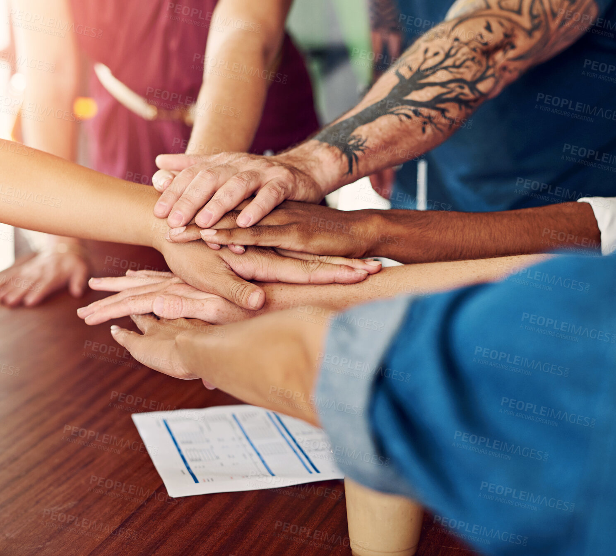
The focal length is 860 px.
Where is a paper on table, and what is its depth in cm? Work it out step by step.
Location: (234, 449)
Endpoints: (143, 442), (332, 455)
Span in pixels = sqrt((332 - 143)^2 + (455 - 442)^2) = 189 px
Physical span ≈ 20.0 cm
Depth = focal length * physical span / span in pixels = 860 * 20.0 / 189 = 91.0 cm
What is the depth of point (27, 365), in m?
1.013
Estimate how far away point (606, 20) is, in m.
1.173
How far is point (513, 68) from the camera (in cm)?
114.1
